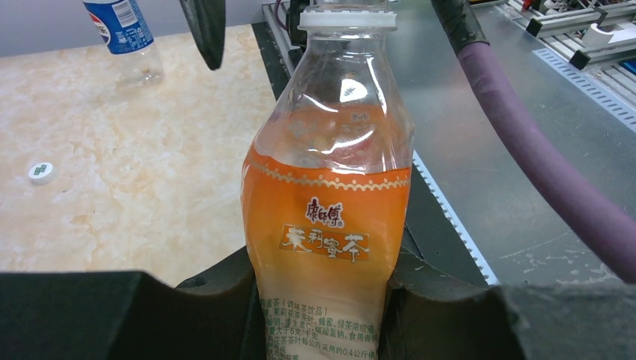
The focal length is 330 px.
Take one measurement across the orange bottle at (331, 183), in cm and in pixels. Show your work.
Real size ≈ 4.6 cm
Endpoints: (243, 180), (409, 186)
Size in the image = √((409 - 243)² + (186 - 180)²) = 166 px
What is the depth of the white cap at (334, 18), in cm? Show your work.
Real size ≈ 2.8 cm
Endpoints: (300, 19), (395, 18)
Size in the image = √((395 - 300)² + (19 - 18)²) = 95 px
Distance from the camera = focal length · real size / size in the image = 330 · 2.8 / 95 = 9.7 cm
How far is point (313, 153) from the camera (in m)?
0.09
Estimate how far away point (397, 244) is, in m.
0.09
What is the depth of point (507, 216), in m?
0.40
